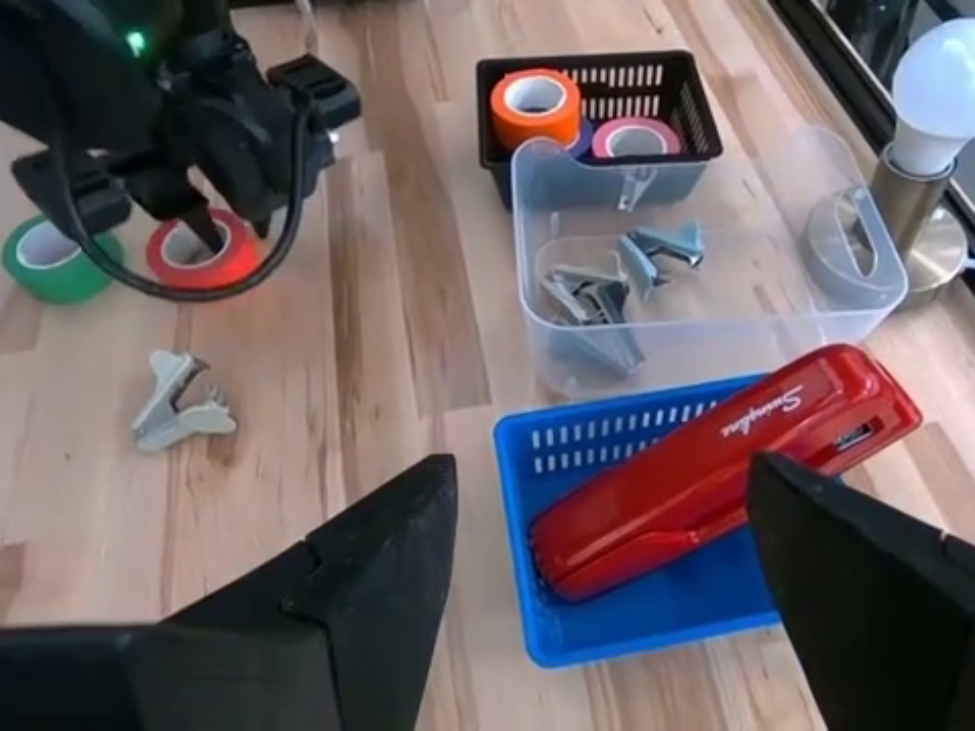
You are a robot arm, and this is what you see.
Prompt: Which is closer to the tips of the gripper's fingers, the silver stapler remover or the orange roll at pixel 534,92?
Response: the silver stapler remover

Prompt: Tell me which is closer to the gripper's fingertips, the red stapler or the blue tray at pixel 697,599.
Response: the red stapler

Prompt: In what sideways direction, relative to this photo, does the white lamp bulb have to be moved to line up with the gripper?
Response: left

